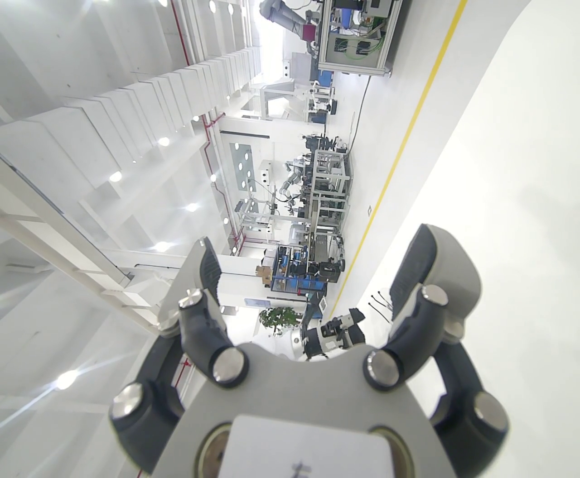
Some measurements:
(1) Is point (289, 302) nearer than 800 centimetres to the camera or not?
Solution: Yep
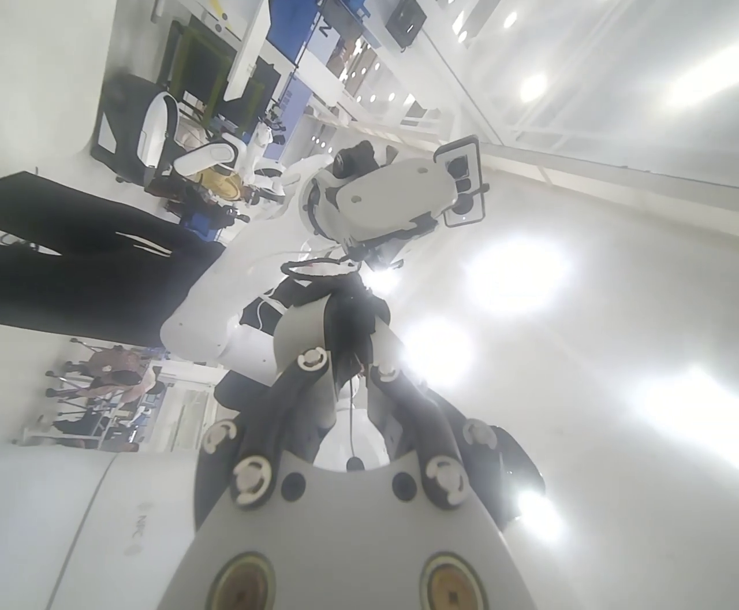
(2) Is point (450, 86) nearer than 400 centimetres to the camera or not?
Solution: Nope
